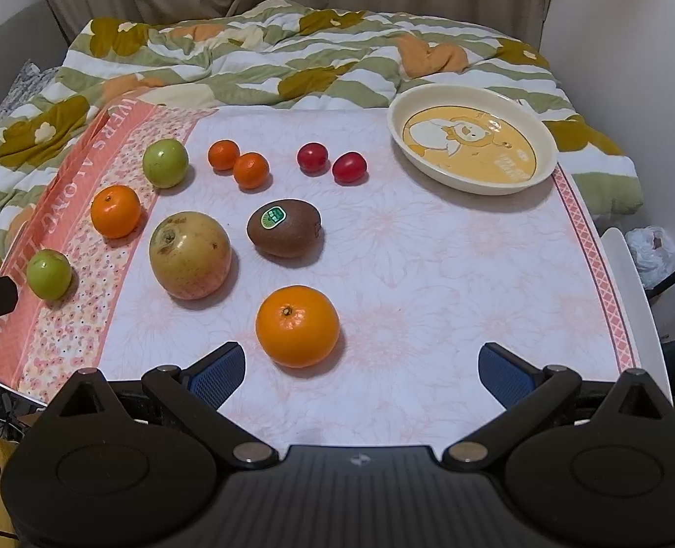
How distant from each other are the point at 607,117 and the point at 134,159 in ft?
3.767

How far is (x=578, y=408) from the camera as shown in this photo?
7.7 cm

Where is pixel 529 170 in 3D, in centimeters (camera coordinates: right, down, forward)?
(21.6, -11.6, 36.4)

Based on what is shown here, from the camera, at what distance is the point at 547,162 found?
13.50 inches

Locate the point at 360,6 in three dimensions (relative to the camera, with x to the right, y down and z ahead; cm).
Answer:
(7.9, -108.0, 119.7)

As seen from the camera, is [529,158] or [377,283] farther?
[529,158]

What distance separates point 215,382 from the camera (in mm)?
112

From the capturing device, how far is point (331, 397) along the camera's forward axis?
254 mm

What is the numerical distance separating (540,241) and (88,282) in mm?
454

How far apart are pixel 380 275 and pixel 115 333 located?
24.3cm

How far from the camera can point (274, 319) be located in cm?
24.3

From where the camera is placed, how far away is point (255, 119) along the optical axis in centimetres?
43.8

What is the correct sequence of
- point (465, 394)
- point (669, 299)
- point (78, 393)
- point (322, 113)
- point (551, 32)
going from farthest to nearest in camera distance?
point (551, 32) > point (669, 299) > point (322, 113) > point (465, 394) > point (78, 393)

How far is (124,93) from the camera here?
805mm

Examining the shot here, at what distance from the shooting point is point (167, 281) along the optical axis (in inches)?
10.62

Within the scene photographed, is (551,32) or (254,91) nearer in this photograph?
(254,91)

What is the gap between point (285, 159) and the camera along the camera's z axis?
390mm

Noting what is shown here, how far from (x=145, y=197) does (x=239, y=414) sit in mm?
267

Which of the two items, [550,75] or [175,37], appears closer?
[550,75]

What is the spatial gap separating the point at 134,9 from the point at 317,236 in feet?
5.109

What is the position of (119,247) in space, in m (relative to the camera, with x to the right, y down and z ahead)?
(-0.228, -0.025, 0.335)

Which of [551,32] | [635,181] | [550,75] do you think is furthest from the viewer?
[551,32]

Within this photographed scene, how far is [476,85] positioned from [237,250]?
0.802 metres
